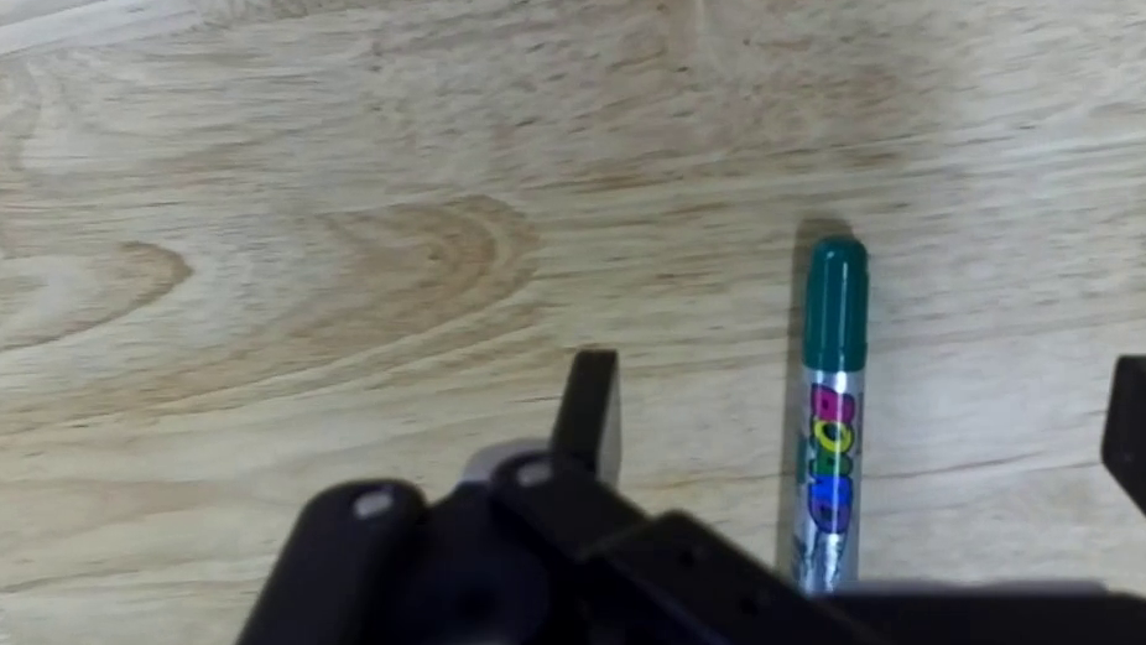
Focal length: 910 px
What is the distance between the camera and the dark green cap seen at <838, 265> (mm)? About 233 mm.
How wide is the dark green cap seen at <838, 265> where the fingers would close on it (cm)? I'd estimate 1.6 cm.
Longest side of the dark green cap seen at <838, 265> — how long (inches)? Looks like 1.4 in.
